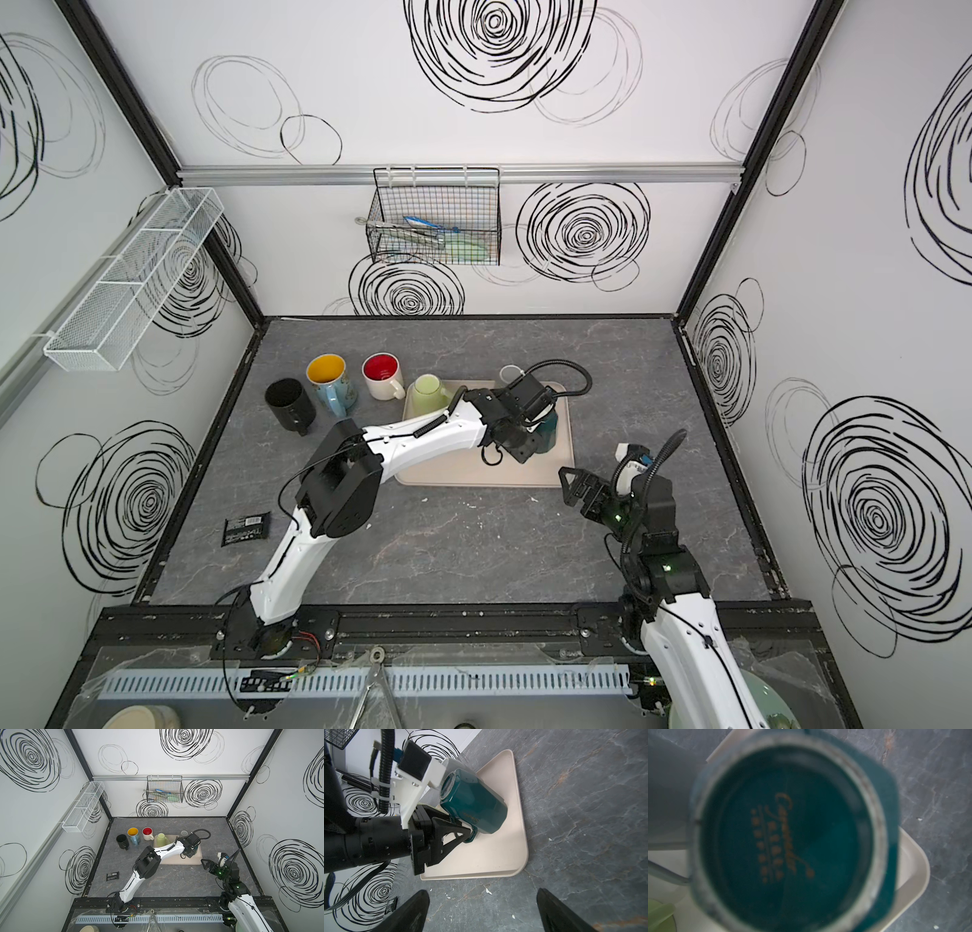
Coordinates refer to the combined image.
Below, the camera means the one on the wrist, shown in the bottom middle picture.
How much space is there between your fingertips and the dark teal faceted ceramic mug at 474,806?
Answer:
12.6 centimeters.
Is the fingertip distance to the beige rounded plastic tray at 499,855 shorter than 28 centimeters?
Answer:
Yes.
